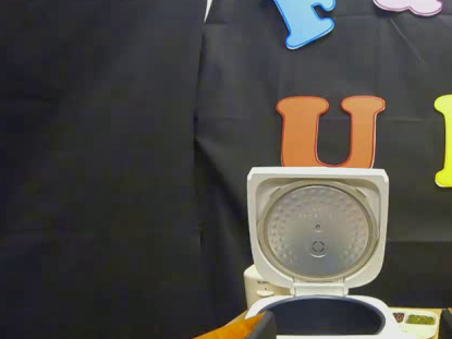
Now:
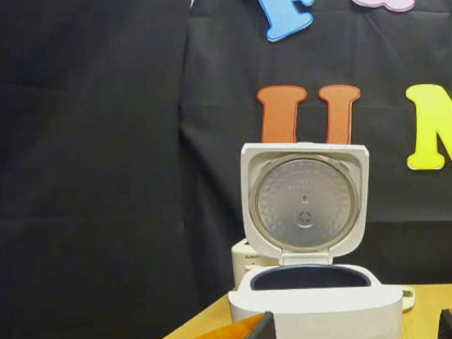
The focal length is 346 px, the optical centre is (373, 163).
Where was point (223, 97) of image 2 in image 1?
[241, 109]
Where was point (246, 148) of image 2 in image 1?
[253, 173]
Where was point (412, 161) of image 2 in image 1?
[440, 178]
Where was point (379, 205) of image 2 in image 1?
[404, 225]
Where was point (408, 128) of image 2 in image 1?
[437, 141]
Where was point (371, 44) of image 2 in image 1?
[397, 50]
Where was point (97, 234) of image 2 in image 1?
[108, 251]
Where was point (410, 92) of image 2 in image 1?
[438, 102]
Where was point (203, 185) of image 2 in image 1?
[220, 200]
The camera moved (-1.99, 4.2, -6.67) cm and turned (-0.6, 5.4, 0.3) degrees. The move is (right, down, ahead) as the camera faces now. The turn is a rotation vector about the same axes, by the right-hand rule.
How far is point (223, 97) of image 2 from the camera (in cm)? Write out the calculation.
Match in image 1: (241, 109)
Lens distortion: too large to triangulate
Depth ≈ 103.6 cm
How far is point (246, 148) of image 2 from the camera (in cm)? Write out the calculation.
Match in image 1: (253, 173)
Lens distortion: too large to triangulate
Depth ≈ 57.1 cm
